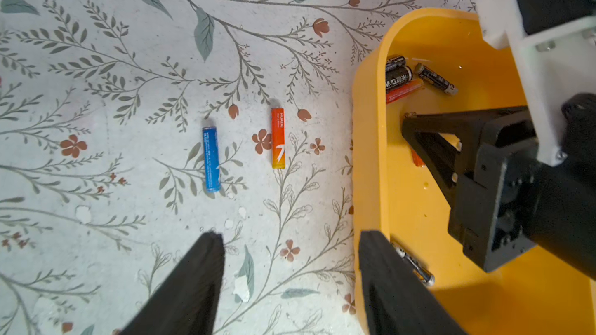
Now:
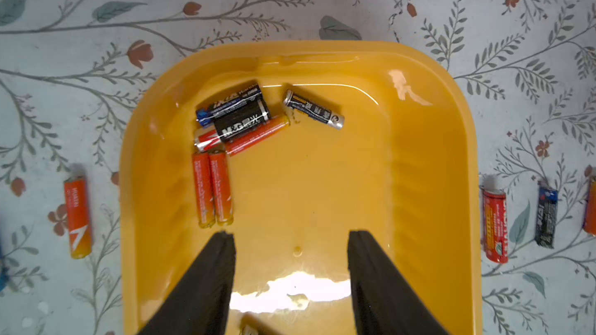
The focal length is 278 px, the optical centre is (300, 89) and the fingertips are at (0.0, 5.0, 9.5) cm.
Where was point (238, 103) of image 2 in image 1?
[392, 66]
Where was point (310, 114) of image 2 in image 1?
[434, 81]
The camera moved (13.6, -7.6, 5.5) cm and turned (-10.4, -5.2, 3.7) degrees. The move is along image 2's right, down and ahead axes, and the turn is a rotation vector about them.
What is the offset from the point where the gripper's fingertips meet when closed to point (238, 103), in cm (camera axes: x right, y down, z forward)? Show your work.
Match in image 1: (392, 66)
Lens distortion: small
Corrected for the turn = (392, 66) rotated by (10.4, 5.2, -3.7) degrees = (421, 5)
Parallax in x = 421 - 238 = 183 px
Pixels from centre = 421 - 300 = 121 px
Depth = (focal length × move right - pixels from centre × move ahead) / parallax = (278 × 13.6 - 121 × 5.5) / 183 = (3780.8 - 665.5) / 183 = 3115.3 / 183 = 17.0 cm
Right of the camera = (x - centre x) × depth / focal length = (238 - 300) × 17.0 / 278 = -3.8 cm
Down from the camera = (y - centre y) × depth / focal length = (103 - 89) × 17.0 / 278 = 0.9 cm
From the fingertips = (right, down, depth) - fingertips = (-3.8, 0.9, 17.0) - (0.0, 5.0, 9.5) = (-3.8, -4.1, 7.5) cm
Would the fingertips close on that exact spot? no
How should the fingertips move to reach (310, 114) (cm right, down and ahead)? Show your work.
Match in image 1: (434, 81)
Lens distortion: small
Corrected for the turn = (434, 81) rotated by (10.4, 5.2, -3.7) degrees = (468, 18)
Parallax in x = 468 - 310 = 158 px
Pixels from centre = 468 - 300 = 168 px
Depth = (focal length × move right - pixels from centre × move ahead) / parallax = (278 × 13.6 - 168 × 5.5) / 158 = (3780.8 - 924) / 158 = 2856.8 / 158 = 18.1 cm
Right of the camera = (x - centre x) × depth / focal length = (310 - 300) × 18.1 / 278 = 0.7 cm
Down from the camera = (y - centre y) × depth / focal length = (114 - 89) × 18.1 / 278 = 1.6 cm
From the fingertips = (right, down, depth) - fingertips = (0.7, 1.6, 18.1) - (0.0, 5.0, 9.5) = (0.7, -3.4, 8.6) cm
Would the fingertips close on that exact spot? no
